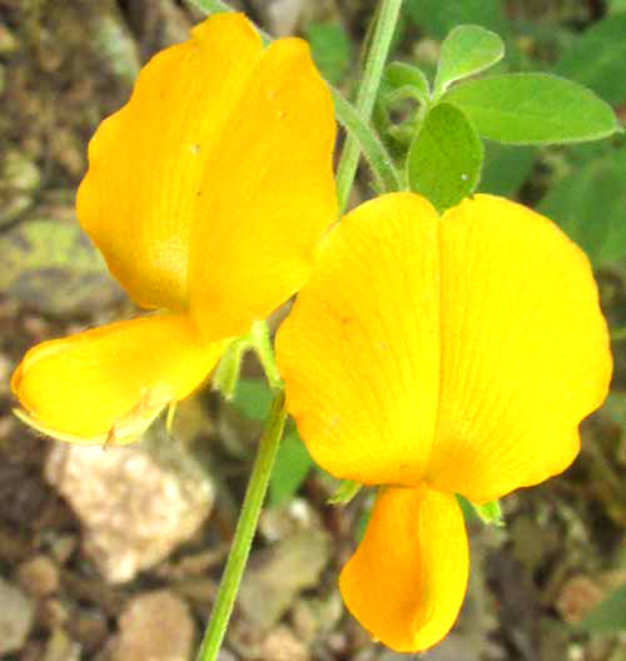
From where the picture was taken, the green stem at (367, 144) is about 13.3 centimeters away.
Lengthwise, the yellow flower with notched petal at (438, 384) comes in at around 3.1 centimeters.
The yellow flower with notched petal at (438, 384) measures 2.2 centimeters across.
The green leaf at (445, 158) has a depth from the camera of 13.0 centimeters.
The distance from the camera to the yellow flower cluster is 12.5 centimeters.
